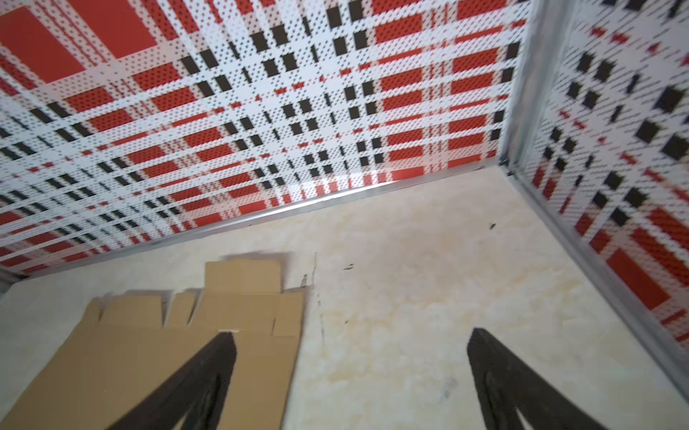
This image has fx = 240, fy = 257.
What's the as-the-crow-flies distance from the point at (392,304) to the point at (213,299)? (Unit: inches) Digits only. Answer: 11.8
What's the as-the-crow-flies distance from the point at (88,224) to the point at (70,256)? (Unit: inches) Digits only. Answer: 5.7
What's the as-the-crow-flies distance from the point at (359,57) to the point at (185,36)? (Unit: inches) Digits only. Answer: 9.5
